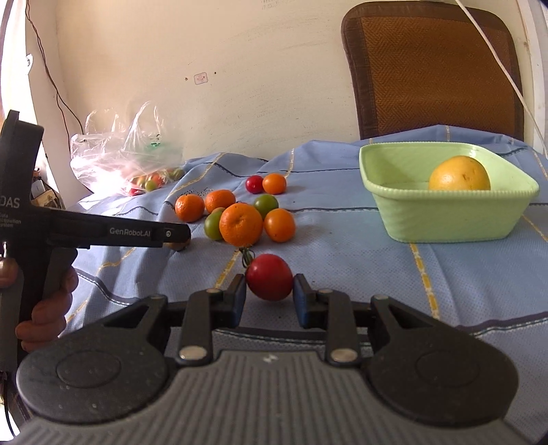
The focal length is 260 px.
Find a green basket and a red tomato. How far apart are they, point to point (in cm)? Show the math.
Green basket: at (445, 219), depth ~ 15.7 cm
Red tomato: at (269, 277), depth ~ 13.2 cm
Offset across the image ~ 13.5 cm
Depth offset = 15.7 - 13.2 = 2.5 cm
Total distance = sqrt(offset across the image**2 + depth offset**2) = sqrt(13.5**2 + 2.5**2) = 13.7 cm
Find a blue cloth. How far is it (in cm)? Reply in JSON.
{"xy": [343, 260], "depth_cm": 18.9}
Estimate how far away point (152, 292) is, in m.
0.192
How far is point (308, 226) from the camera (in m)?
0.244
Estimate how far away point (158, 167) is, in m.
0.481
